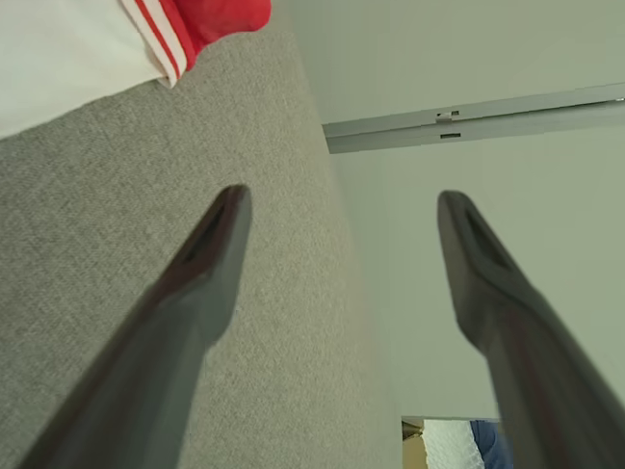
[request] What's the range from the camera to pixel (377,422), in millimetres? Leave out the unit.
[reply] 522
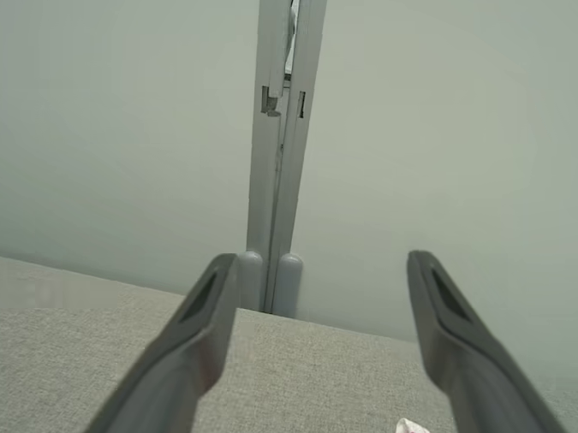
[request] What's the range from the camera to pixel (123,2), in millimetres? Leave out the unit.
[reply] 348
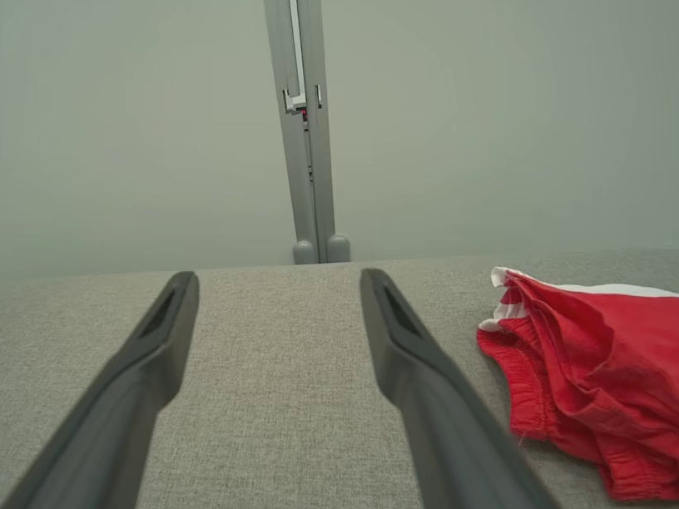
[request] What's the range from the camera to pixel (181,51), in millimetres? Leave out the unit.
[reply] 522
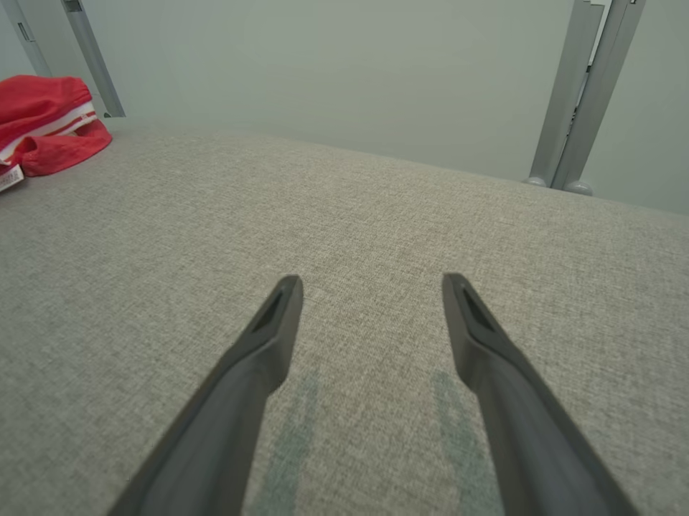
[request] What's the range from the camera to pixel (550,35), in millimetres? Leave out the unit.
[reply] 386
